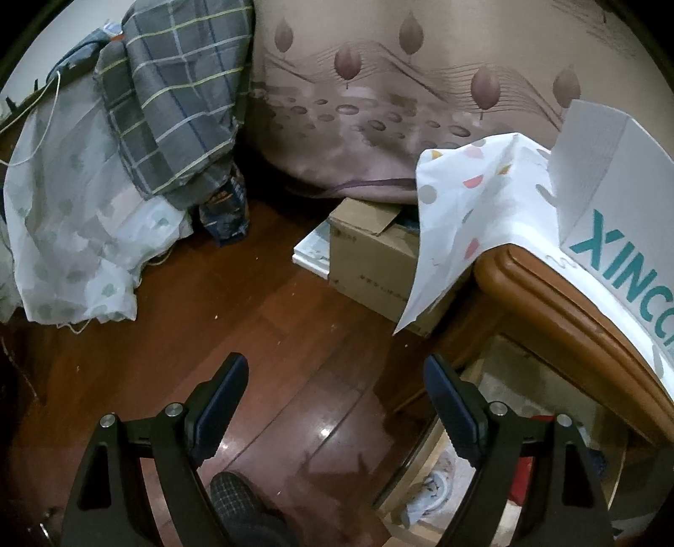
distance from camera to the cardboard box located at (371, 257)?
(a) 4497 mm (b) 1070 mm (c) 2194 mm (d) 522 mm
d
distance from camera to point (458, 327)?
(a) 150 mm (b) 230 mm
b
Between point (163, 120) and point (266, 158), which is nearer the lens?
(a) point (266, 158) (b) point (163, 120)
b
From the camera, how far is point (253, 434)?
(a) 329 mm (b) 466 mm (c) 662 mm
b
depth check: point (540, 237) vs point (474, 245), which is farther
(a) point (540, 237) (b) point (474, 245)
b
For this image, determine the depth of point (279, 398).
(a) 521 mm (b) 1052 mm (c) 258 mm (d) 128 mm
a
Checking: how far is the cardboard box located at (371, 257) from point (474, 245)?
(a) 84 mm (b) 346 mm (c) 170 mm (d) 701 mm
b
